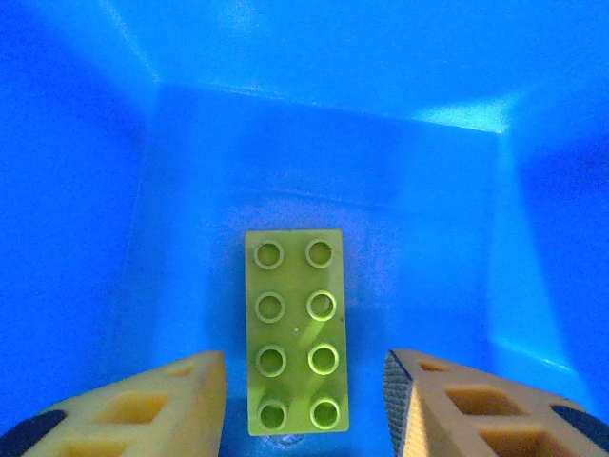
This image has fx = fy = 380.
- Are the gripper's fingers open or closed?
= Open
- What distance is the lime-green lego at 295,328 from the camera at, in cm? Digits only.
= 11.4
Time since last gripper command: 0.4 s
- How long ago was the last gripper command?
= 0.4 s
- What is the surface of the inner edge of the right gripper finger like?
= It is dark and ridged, with a fine textured pattern.
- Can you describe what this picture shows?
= A green toy building brick lies at the bottom of a blue bin, with two yellowish gripper fingers reaching in on either side of its lower end.
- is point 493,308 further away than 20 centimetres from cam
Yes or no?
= no
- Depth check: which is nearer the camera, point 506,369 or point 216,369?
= point 216,369
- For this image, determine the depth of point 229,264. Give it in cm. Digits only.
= 12.6
